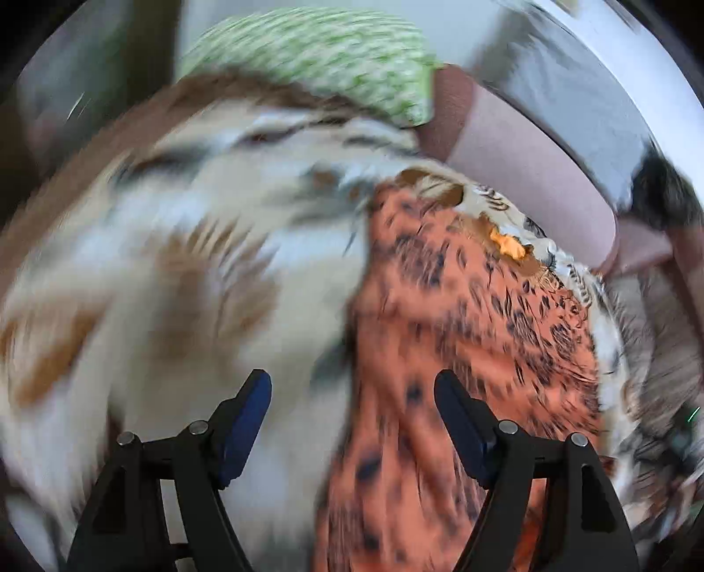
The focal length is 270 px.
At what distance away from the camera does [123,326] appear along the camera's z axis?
151 mm

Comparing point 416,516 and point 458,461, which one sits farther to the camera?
point 458,461

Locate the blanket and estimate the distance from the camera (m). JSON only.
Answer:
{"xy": [198, 264], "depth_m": 0.200}

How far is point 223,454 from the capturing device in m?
0.062

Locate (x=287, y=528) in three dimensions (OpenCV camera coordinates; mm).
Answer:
(-43, 152, 129)

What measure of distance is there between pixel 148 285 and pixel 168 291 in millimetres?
21

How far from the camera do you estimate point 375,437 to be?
0.166 meters

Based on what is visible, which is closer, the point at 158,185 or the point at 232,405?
the point at 232,405

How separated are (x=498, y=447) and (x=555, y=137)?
78.0 cm

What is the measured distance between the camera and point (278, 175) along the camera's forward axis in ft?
0.932

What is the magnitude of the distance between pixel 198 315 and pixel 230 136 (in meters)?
0.251

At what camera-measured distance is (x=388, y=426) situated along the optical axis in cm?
17.2

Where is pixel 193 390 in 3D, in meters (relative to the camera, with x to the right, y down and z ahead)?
(-0.105, 0.059, 0.151)

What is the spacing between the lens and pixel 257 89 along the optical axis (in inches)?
12.51

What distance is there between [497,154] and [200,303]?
0.603 meters

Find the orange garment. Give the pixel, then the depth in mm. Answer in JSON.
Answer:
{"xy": [462, 330], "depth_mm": 248}

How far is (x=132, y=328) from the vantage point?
15.3cm

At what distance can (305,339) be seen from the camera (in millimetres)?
200

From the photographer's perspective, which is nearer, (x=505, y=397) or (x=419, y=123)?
(x=505, y=397)
